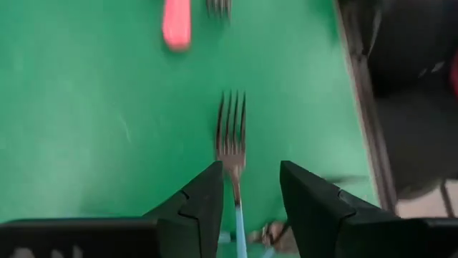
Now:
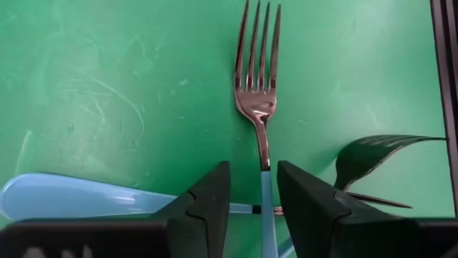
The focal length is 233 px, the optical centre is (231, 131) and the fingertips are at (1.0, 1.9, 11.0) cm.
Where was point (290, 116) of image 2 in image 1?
[256, 171]
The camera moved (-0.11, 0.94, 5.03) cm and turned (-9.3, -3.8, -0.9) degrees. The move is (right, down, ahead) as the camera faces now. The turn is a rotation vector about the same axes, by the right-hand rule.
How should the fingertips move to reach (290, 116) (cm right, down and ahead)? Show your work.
In image 1: (256, 171)
Lens distortion: small
Corrected for the turn = (256, 171) rotated by (9.3, 3.8, 0.9) degrees = (271, 133)
Disparity in x = 271 - 290 = -19 px
Pixels from centre = 271 - 231 = 40 px
Depth = (focal length * move right - pixels from centre * move ahead) / disparity = (233 * (-0.11) - 40 * 5.03) / (-19) = (-25.63 - 201.2) / (-19) = -226.83 / (-19) = 11.9 cm
Right of the camera = (x - centre x) * depth / focal length = (290 - 231) * 11.9 / 233 = 3.0 cm
Down from the camera = (y - centre y) * depth / focal length = (116 - 131) * 11.9 / 233 = -0.8 cm
From the fingertips = (right, down, depth) - fingertips = (3.0, -0.8, 11.9) - (1.0, 1.9, 11.0) = (2.0, -2.7, 0.9) cm
If I closed now, would that point be between the fingertips? no
